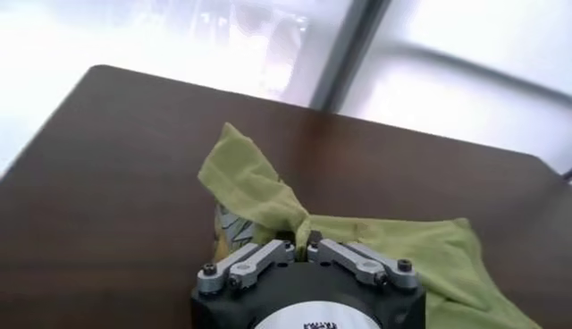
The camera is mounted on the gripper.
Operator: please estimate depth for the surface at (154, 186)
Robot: 38.6 centimetres
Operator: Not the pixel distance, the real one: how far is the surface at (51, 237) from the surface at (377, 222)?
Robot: 41.1 centimetres
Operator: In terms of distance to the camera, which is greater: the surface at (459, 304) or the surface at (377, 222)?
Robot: the surface at (377, 222)
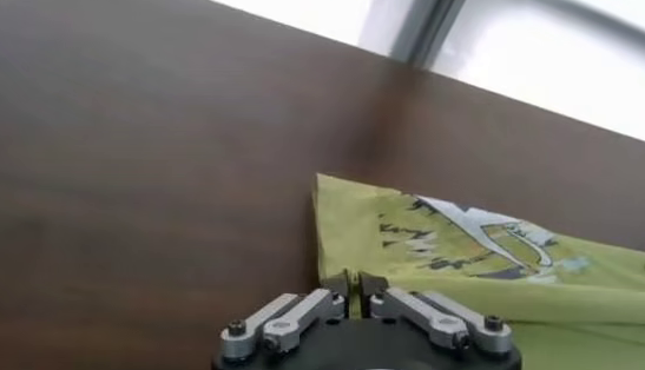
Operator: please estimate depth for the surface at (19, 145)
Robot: 28.7 centimetres
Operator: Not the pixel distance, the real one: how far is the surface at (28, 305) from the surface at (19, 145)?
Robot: 13.2 centimetres
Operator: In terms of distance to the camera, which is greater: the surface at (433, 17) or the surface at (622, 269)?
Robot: the surface at (433, 17)
